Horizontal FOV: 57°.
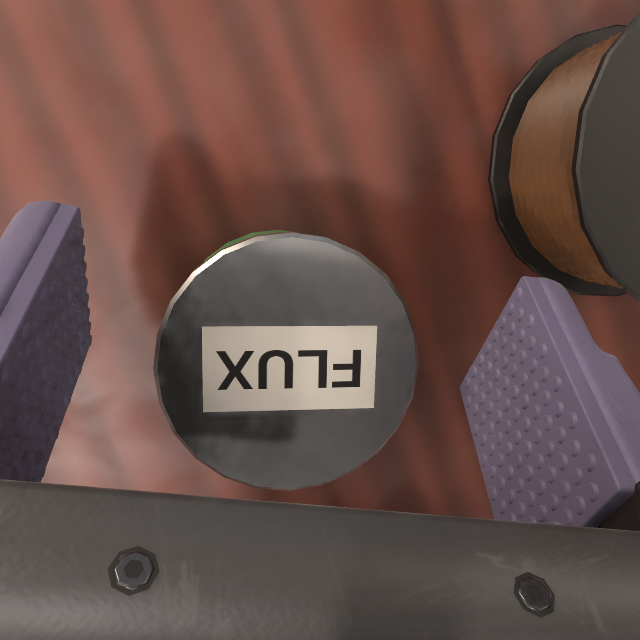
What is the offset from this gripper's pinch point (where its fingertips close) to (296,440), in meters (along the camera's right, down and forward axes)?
(-0.001, 0.031, 0.008)

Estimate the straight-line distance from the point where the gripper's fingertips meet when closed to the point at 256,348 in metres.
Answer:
0.01

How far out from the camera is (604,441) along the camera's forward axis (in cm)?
9.5

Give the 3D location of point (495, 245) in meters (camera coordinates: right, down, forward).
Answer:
(0.056, -0.024, 0.188)

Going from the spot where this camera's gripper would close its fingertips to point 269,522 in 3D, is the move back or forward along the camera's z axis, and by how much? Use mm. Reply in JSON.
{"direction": "back", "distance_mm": 66}

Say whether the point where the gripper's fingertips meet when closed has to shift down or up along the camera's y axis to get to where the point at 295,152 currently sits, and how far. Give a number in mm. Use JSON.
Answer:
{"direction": "up", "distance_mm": 47}

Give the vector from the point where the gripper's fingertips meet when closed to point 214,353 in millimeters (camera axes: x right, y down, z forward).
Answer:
(-19, 10, 1)

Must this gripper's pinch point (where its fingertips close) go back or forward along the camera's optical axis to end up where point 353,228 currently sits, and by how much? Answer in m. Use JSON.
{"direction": "forward", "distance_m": 0.050}

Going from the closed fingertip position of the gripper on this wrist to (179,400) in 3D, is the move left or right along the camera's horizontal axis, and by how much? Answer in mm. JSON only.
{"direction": "left", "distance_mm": 27}

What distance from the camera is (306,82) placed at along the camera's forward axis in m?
0.17

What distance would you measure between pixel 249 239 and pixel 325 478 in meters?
0.06

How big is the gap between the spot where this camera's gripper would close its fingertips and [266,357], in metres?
0.01

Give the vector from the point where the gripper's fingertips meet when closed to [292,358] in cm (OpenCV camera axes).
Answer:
(-0.1, 1.1, 0.4)

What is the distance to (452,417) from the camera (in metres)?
0.20

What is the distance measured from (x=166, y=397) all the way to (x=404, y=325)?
0.06 metres

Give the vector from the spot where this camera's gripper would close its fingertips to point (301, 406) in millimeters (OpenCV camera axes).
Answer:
(1, 23, 6)

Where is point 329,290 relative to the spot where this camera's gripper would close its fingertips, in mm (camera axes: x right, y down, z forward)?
(7, -4, 2)

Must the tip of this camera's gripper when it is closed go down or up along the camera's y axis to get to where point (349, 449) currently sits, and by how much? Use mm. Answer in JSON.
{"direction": "down", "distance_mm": 34}

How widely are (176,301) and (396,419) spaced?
5.9 cm

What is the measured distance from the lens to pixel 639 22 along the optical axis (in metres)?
0.13
